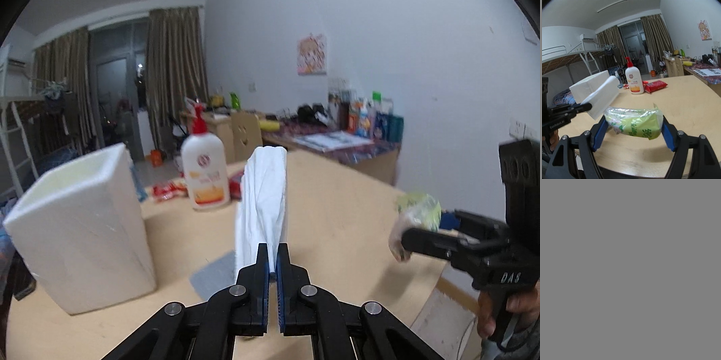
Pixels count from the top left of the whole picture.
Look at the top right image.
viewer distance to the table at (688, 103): 0.26 meters
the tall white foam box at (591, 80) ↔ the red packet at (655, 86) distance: 0.30 meters
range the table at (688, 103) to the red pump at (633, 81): 0.27 meters
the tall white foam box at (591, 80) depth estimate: 0.33 meters
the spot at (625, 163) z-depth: 0.13 meters
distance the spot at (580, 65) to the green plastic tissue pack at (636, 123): 3.38 meters
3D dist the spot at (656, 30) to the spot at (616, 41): 1.84 meters
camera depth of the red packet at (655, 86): 0.42 meters
